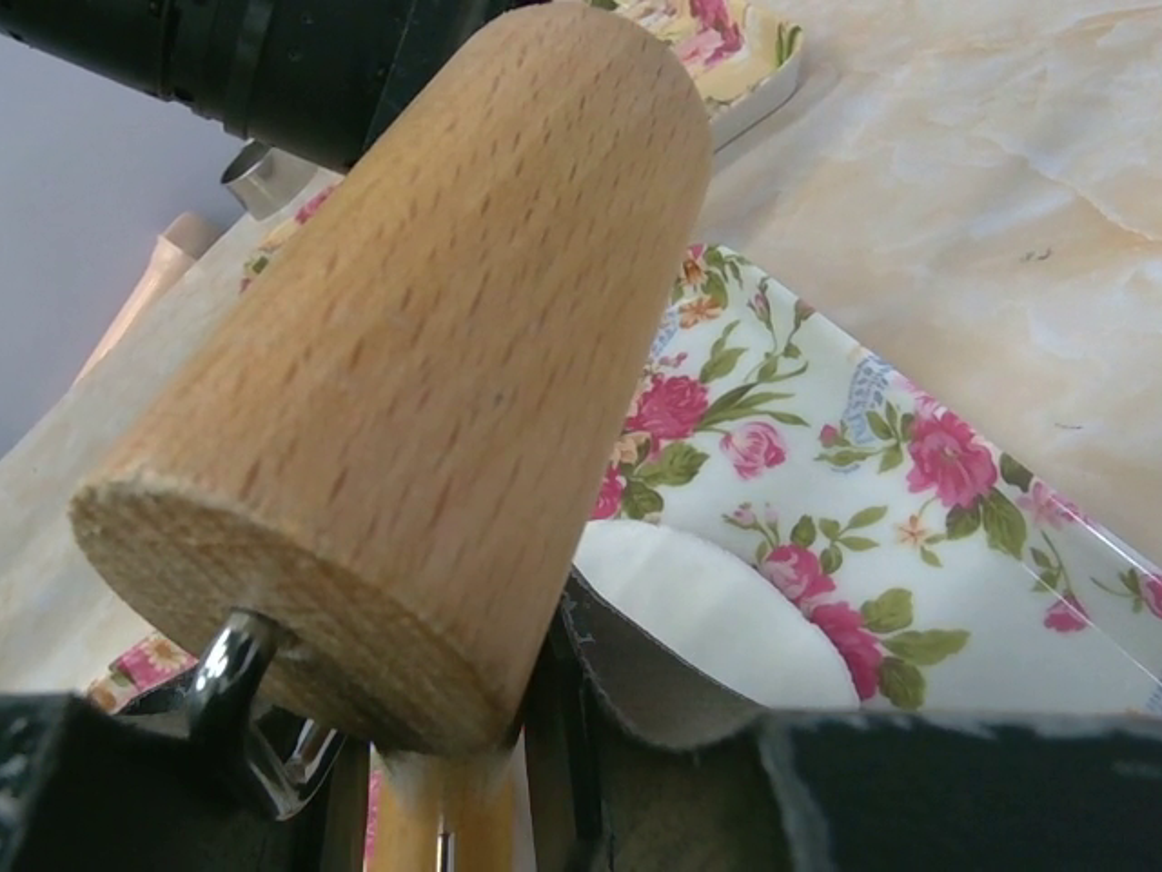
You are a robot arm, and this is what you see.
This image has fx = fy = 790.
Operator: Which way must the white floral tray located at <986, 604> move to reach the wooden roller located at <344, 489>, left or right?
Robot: left
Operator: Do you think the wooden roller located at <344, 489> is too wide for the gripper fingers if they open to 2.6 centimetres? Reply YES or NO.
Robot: YES
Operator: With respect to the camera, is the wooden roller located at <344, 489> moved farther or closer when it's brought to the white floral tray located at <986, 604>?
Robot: farther
